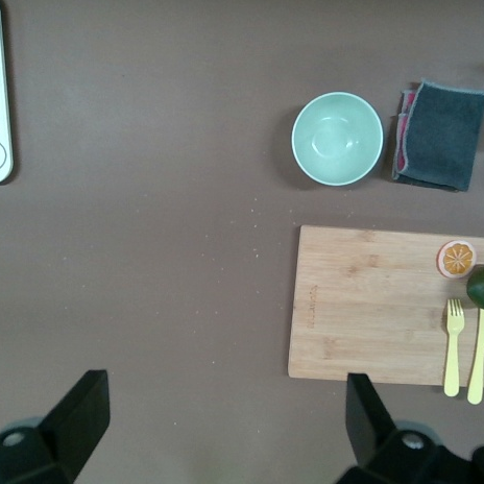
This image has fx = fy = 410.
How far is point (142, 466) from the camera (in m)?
0.666
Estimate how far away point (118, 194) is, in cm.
58.9
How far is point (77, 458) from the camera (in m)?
0.125
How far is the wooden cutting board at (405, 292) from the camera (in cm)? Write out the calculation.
True size ~ 23.6 cm
Edge pixels: (399, 383), (409, 233)
Size in pixels = sqrt((409 - 399)**2 + (383 - 233)**2) = 150 px
Depth = focal length * true size / size in pixels = 410 * 23.6 / 150 = 64.5 cm
